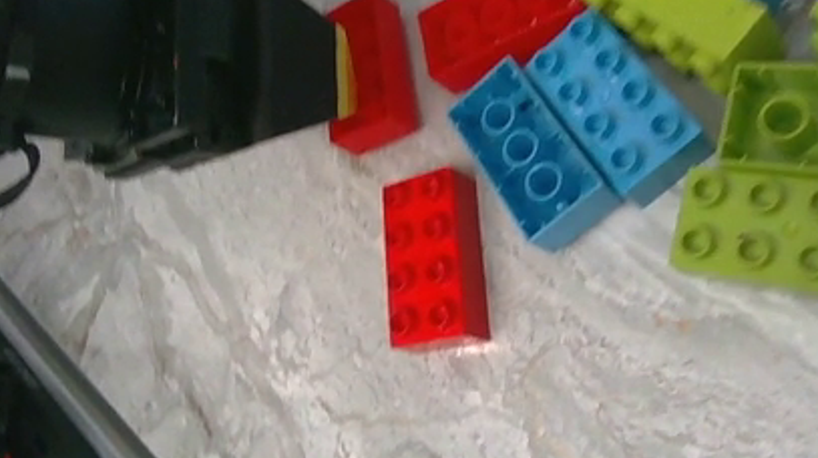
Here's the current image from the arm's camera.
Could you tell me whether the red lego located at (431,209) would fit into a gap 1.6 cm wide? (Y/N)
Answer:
N.
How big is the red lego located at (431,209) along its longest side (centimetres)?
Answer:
6.4 cm.
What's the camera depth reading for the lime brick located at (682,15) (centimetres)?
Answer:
23.9 cm.
